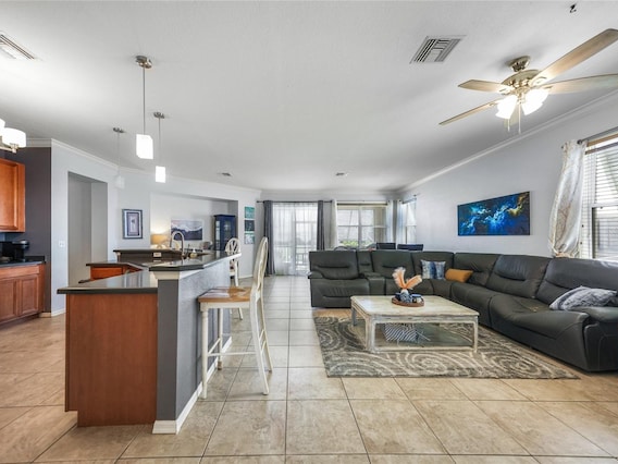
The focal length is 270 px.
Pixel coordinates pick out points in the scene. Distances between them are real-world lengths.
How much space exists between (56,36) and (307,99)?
202 centimetres

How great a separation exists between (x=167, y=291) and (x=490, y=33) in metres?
2.80

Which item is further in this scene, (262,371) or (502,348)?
(502,348)

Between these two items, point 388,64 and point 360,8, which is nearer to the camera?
point 360,8

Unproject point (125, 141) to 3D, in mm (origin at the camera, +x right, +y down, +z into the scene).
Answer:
(-2754, -1357, 3853)

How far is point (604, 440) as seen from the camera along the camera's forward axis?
1.70 metres

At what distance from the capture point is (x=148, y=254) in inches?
156

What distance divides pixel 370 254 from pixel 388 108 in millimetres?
3051

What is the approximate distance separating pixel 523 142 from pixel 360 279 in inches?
126

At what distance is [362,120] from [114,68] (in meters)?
2.56

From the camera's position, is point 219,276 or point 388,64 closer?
point 388,64

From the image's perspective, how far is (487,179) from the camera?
4.78 m

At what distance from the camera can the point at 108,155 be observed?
4.52m

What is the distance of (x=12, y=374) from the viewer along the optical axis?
2.21m

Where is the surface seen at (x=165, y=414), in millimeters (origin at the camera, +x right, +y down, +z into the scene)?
(-900, 1139, 1624)

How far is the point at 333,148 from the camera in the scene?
14.3 ft

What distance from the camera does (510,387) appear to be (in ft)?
7.41

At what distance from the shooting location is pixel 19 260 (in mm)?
3565

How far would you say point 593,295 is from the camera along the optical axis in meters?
2.76

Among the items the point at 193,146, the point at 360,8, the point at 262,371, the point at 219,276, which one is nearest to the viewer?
the point at 360,8

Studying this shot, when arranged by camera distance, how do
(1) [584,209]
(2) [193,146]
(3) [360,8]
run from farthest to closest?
(2) [193,146], (1) [584,209], (3) [360,8]

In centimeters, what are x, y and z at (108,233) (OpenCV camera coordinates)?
(-390, 3, 497)

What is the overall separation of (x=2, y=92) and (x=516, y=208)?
253 inches
